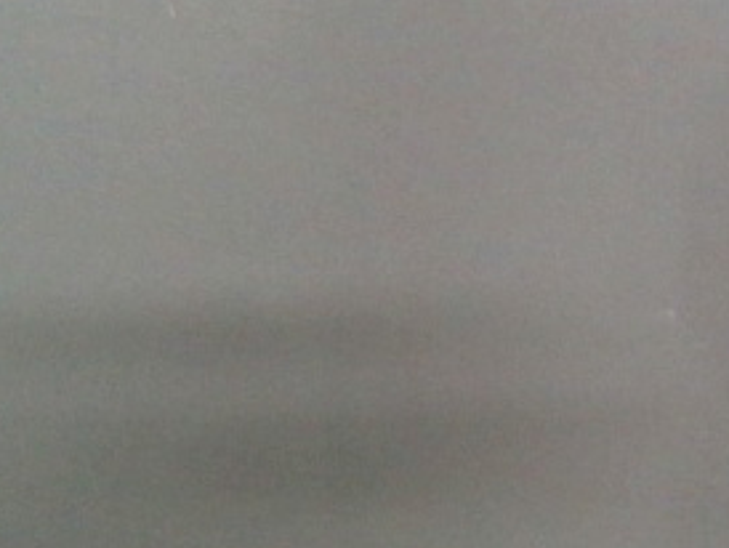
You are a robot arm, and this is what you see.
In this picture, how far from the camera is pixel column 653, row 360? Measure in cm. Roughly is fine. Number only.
55
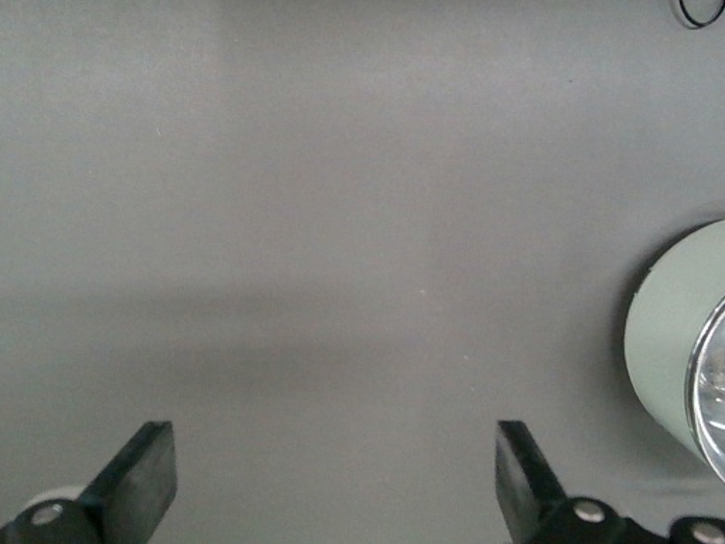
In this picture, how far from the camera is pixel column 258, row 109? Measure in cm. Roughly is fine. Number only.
52
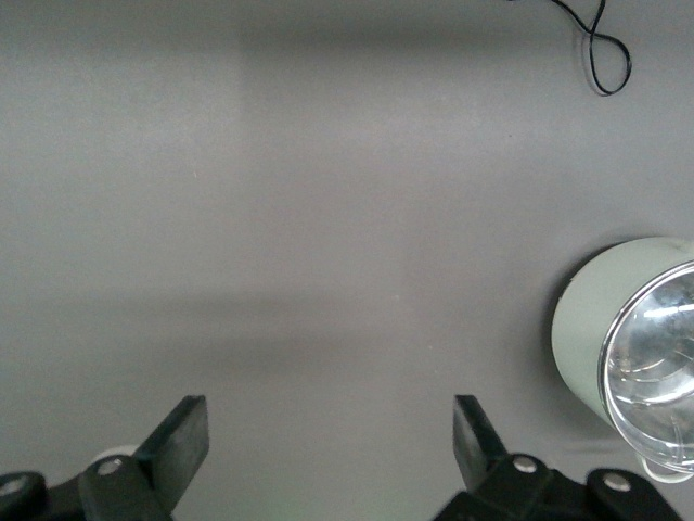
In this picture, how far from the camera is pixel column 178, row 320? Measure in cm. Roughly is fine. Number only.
57
